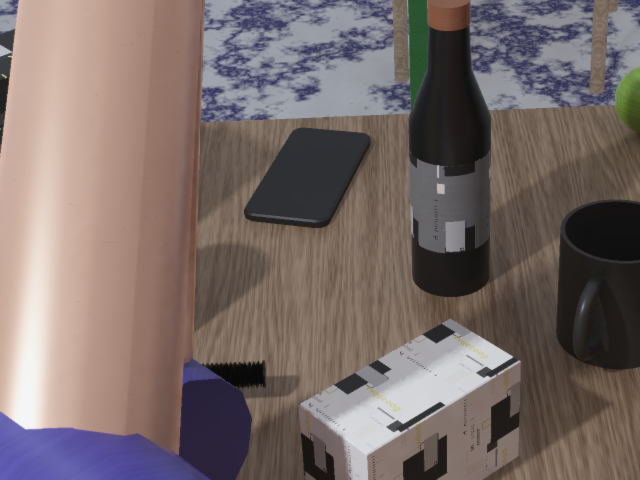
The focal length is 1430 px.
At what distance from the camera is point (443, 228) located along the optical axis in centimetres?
105.9

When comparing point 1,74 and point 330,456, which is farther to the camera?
point 1,74

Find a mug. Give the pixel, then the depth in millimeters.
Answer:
(600,284), 962 millimeters

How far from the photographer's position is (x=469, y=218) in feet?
3.465

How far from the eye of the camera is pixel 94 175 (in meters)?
0.521

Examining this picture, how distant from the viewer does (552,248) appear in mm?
1140

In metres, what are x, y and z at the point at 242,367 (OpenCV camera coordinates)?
(-0.053, 0.087, 0.983)

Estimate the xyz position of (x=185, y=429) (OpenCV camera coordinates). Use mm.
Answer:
(-71, 100, 757)

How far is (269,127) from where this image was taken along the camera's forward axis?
4.385 ft

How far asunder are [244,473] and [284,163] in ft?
1.286

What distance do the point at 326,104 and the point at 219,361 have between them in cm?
176.0

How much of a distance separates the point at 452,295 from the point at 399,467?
260 mm

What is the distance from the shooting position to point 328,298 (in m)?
1.099

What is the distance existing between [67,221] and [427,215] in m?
0.572

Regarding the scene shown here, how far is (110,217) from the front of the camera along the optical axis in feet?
1.695

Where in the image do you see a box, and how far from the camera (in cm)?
[418, 413], 85.6 cm

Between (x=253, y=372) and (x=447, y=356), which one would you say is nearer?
(x=447, y=356)

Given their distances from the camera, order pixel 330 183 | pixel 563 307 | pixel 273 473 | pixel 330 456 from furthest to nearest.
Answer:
pixel 330 183 → pixel 563 307 → pixel 273 473 → pixel 330 456

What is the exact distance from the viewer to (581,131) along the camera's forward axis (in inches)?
51.07
